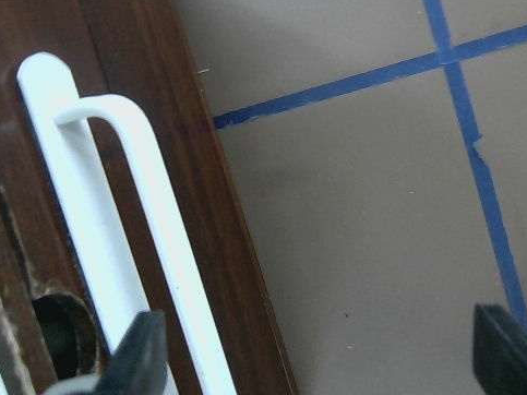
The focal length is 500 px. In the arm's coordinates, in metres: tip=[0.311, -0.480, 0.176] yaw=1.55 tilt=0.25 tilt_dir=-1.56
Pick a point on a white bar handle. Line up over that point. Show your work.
White bar handle: at (59, 114)
Spot straight below the gripper: (364, 193)
Gap right in the picture ≈ -0.097 m
Gap up in the picture ≈ 0.065 m
Picture right, in the arm's axes = (cos(yaw), sin(yaw)) = (cos(1.55), sin(1.55)) = (0.021, 1.000)
Picture up, in the arm's axes = (-sin(yaw), cos(yaw)) = (-1.000, 0.021)
Move = gap right * picture right + gap up * picture up = -0.097 * (0.021, 1.000) + 0.065 * (-1.000, 0.021) = (-0.067, -0.096) m
New position = tip + move = (0.311, -0.480) + (-0.067, -0.096) = (0.244, -0.576) m
Distance to move = sqrt((-0.067)^2 + (-0.096)^2) = 0.117 m
Lined up before the move (within 0.02 m)? 0.117 >= 0.02, so no
